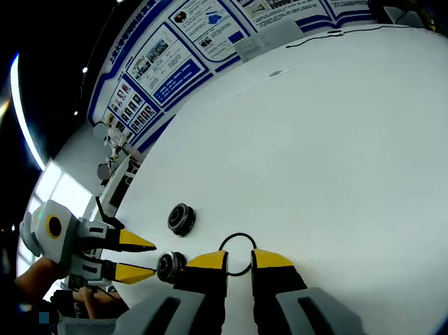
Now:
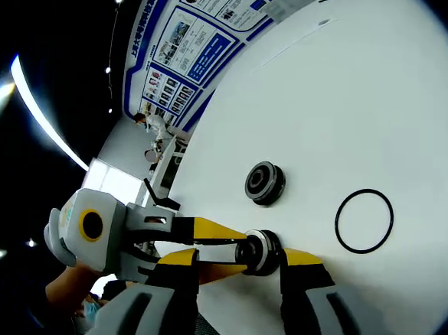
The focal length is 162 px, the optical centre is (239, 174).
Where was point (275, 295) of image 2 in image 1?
hidden
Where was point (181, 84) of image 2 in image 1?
[146, 103]
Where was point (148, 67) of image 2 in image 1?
[120, 78]
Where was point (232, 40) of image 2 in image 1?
[202, 69]
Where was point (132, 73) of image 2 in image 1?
[104, 80]
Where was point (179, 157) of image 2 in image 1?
[130, 178]
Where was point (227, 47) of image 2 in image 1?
[196, 75]
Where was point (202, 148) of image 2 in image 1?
[148, 178]
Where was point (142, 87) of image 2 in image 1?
[110, 97]
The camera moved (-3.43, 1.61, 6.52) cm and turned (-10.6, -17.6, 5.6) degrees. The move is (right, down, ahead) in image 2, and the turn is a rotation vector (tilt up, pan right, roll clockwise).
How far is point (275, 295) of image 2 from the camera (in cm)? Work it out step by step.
In image 1: hidden, so can't triangulate
Depth ≈ 10.4 cm
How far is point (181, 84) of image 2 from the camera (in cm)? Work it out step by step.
In image 1: (146, 103)
Lens distortion: too large to triangulate
Depth ≈ 248.2 cm
